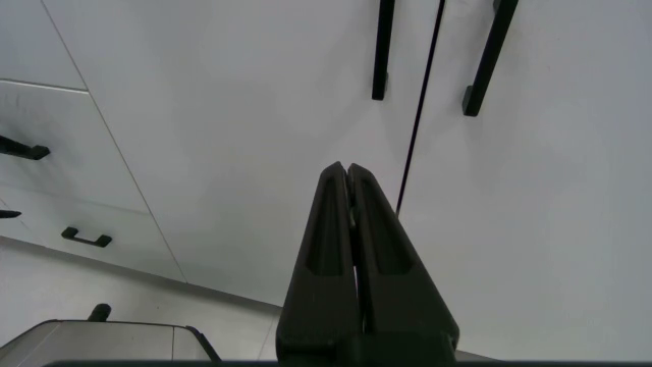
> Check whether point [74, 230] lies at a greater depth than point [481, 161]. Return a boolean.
True
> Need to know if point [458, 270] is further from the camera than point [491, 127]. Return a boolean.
True
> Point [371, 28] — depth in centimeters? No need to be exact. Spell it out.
Twenty-eight centimetres
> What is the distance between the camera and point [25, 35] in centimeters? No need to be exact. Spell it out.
Thirty-six centimetres
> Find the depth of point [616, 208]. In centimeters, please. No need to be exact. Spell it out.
Thirty-two centimetres
